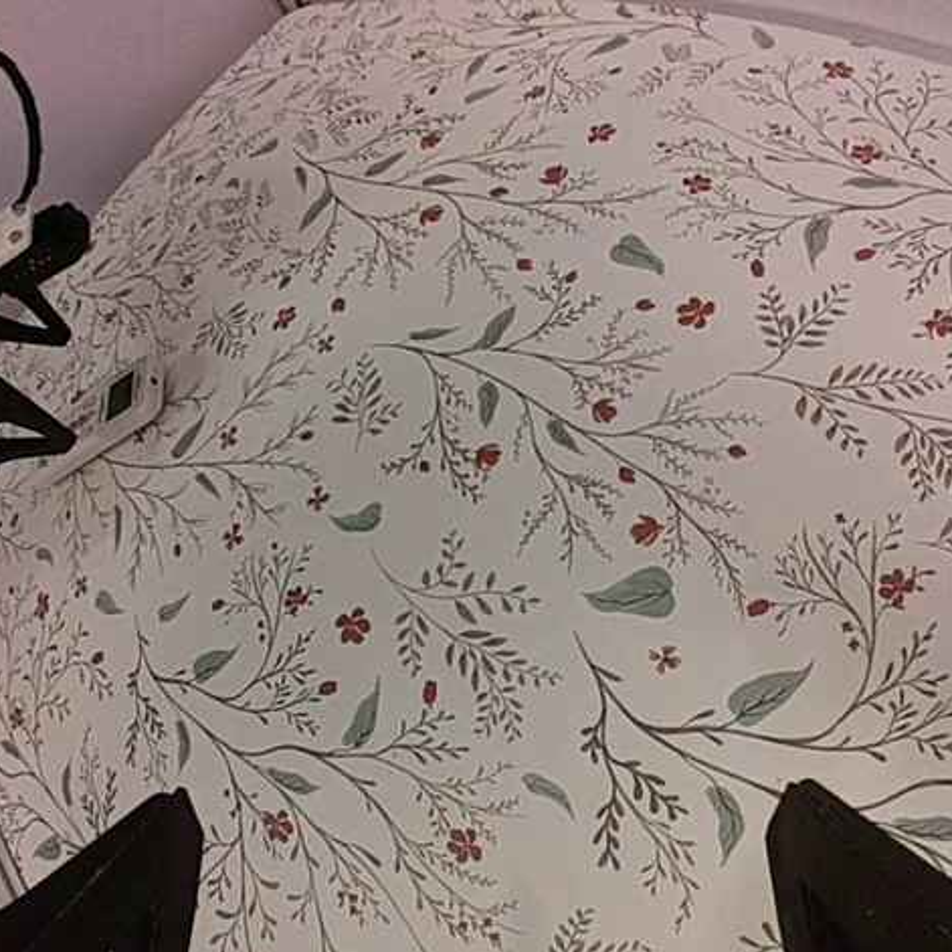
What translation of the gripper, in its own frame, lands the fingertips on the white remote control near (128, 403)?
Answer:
left: 21.7 centimetres, down: 3.3 centimetres, forward: 31.9 centimetres
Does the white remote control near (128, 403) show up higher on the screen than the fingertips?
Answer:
yes
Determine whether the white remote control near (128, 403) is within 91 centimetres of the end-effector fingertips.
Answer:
yes
